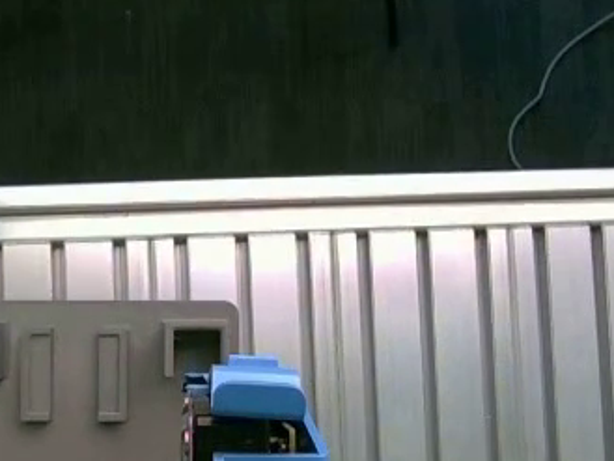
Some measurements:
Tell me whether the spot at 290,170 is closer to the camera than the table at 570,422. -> No.
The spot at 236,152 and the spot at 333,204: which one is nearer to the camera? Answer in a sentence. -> It looks like the spot at 333,204 is nearer.
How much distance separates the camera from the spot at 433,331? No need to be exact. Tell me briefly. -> Roughly 497 mm.
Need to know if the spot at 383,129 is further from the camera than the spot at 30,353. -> Yes.
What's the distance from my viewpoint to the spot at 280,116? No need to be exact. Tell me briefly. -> 1358 mm or so.
